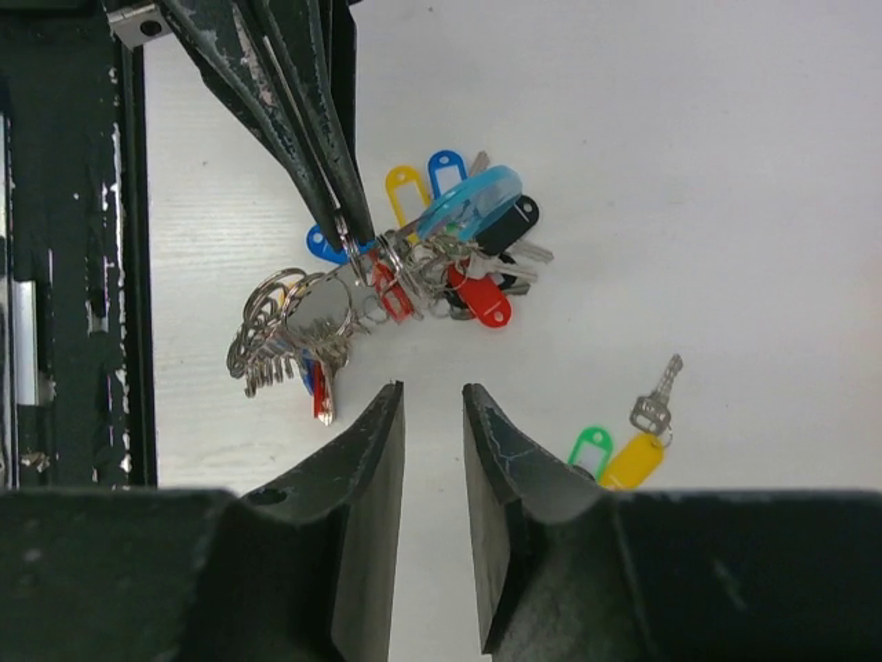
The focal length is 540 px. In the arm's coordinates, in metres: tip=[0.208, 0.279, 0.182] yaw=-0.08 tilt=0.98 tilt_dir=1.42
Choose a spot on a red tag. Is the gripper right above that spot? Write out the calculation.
Red tag: at (483, 295)
Going straight down, the gripper lands at: (404, 386)
Gap right in the image ≈ 0.046 m
Gap up in the image ≈ 0.054 m
Image right, in the arm's axes = (cos(yaw), sin(yaw)) = (cos(-0.08), sin(-0.08)) = (0.997, -0.080)
Image up, in the arm's axes = (-sin(yaw), cos(yaw)) = (0.080, 0.997)
Move = gap right × image right + gap up × image up = 0.046 × (0.997, -0.080) + 0.054 × (0.080, 0.997) = (0.050, 0.050) m
Target = tip + move = (0.208, 0.279) + (0.050, 0.050) = (0.258, 0.329) m
Length of the move = √(0.050² + 0.050²) = 0.071 m
Lined up (within 0.02 m)? 0.071 ≥ 0.02, so no
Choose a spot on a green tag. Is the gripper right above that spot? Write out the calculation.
Green tag: at (593, 451)
Going straight down, the gripper lands at: (404, 386)
Gap right in the image ≈ 0.114 m
Gap up in the image ≈ -0.039 m
Image right, in the arm's axes = (cos(yaw), sin(yaw)) = (cos(-0.08), sin(-0.08)) = (0.997, -0.080)
Image up, in the arm's axes = (-sin(yaw), cos(yaw)) = (0.080, 0.997)
Move = gap right × image right + gap up × image up = 0.114 × (0.997, -0.080) + (-0.039) × (0.080, 0.997) = (0.111, -0.048) m
Target = tip + move = (0.208, 0.279) + (0.111, -0.048) = (0.319, 0.231) m
Length of the move = √(0.111² + (-0.048)²) = 0.121 m
Lined up (within 0.02 m)? 0.121 ≥ 0.02, so no
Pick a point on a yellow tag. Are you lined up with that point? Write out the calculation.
Yellow tag: at (641, 455)
Going straight down, the gripper lands at: (404, 386)
Gap right in the image ≈ 0.144 m
Gap up in the image ≈ -0.043 m
Image right, in the arm's axes = (cos(yaw), sin(yaw)) = (cos(-0.08), sin(-0.08)) = (0.997, -0.080)
Image up, in the arm's axes = (-sin(yaw), cos(yaw)) = (0.080, 0.997)
Move = gap right × image right + gap up × image up = 0.144 × (0.997, -0.080) + (-0.043) × (0.080, 0.997) = (0.140, -0.054) m
Target = tip + move = (0.208, 0.279) + (0.140, -0.054) = (0.348, 0.225) m
Length of the move = √(0.140² + (-0.054)²) = 0.150 m
Lined up (within 0.02 m)? 0.150 ≥ 0.02, so no
